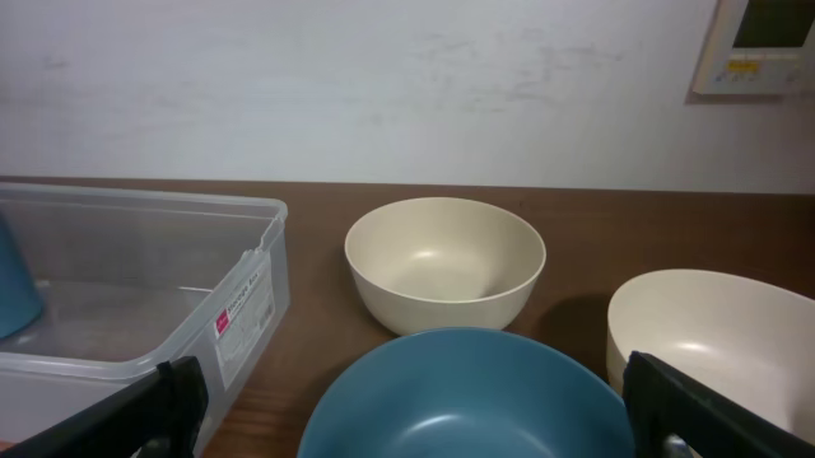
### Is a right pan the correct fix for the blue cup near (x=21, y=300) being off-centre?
no

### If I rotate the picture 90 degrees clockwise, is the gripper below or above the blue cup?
below

